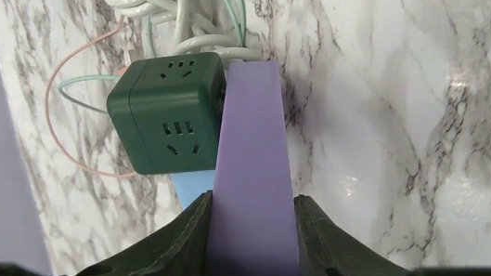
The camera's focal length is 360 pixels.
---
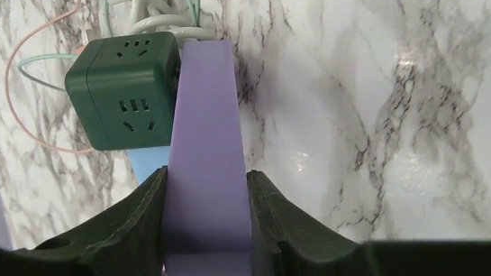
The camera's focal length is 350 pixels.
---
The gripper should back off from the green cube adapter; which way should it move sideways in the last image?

Right

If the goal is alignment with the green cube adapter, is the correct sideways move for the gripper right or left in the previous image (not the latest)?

Left

